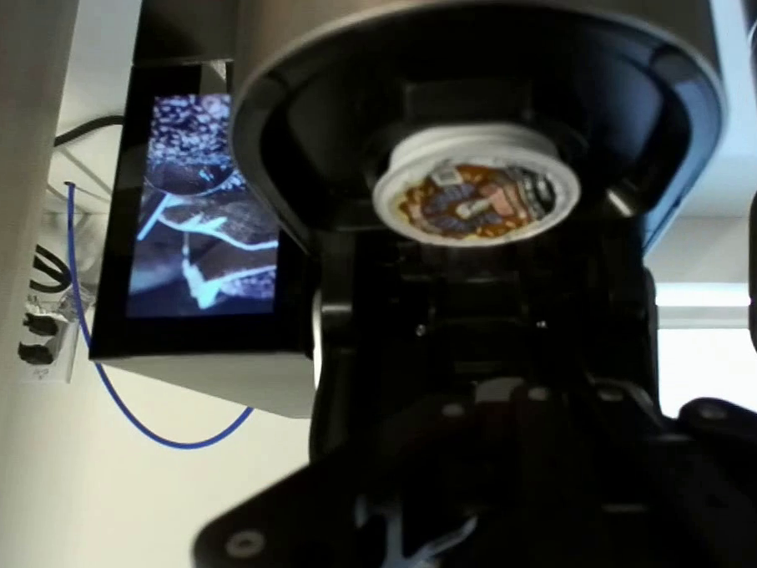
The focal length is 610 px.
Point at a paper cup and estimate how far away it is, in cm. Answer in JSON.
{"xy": [478, 189], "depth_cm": 14.8}
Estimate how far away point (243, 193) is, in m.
0.233
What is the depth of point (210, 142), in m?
0.240
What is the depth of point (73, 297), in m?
0.801
